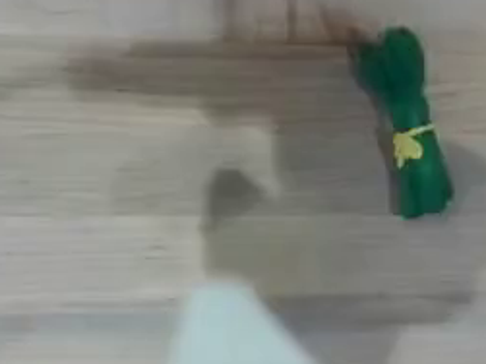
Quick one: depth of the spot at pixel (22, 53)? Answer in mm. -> 396 mm
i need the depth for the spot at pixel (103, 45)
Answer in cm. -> 39.8 cm
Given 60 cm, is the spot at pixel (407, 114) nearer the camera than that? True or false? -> True
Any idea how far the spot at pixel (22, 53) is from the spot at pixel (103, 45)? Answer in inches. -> 1.6 in
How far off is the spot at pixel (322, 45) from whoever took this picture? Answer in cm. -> 40.2 cm
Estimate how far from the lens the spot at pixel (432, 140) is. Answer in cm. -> 37.6 cm
